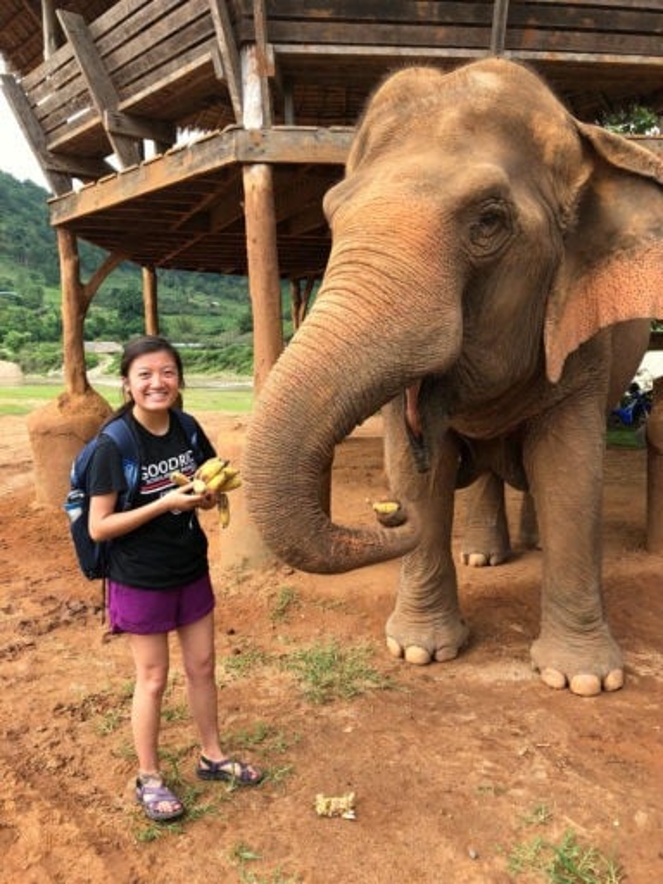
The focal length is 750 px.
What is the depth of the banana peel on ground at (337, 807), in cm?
256.8
